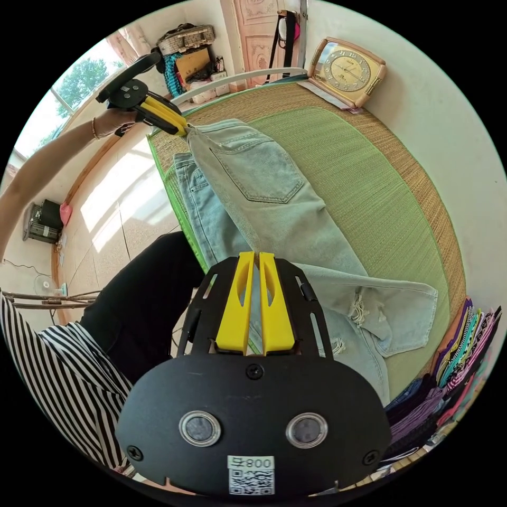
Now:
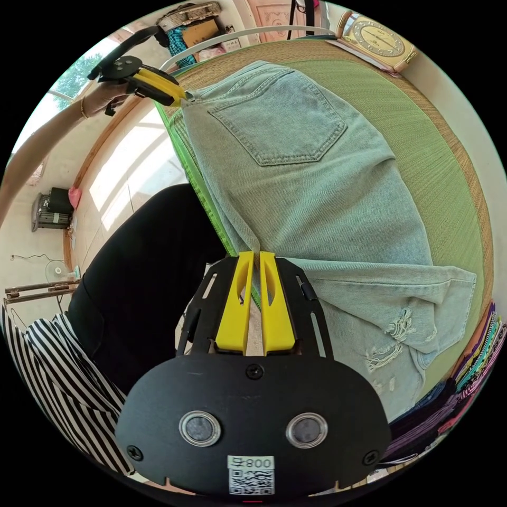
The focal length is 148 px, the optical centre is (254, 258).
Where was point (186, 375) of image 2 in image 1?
on the gripper
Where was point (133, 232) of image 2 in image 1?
[144, 265]
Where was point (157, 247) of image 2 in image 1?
[161, 276]
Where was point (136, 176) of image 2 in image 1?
[127, 202]
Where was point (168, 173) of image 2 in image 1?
[157, 203]
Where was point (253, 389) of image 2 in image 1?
on the gripper
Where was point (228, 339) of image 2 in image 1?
on the gripper
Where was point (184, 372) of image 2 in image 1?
on the gripper
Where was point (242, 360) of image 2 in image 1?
on the gripper
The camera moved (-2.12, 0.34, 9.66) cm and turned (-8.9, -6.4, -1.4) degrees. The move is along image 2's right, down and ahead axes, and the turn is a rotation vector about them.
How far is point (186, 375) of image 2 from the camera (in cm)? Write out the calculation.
Match in image 1: it moves with the camera, so can't triangulate
Depth by eye ≈ 4.1 cm
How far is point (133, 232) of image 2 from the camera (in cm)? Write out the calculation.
Match in image 1: (144, 265)
Lens distortion: too large to triangulate
Depth by eye ≈ 14.4 cm
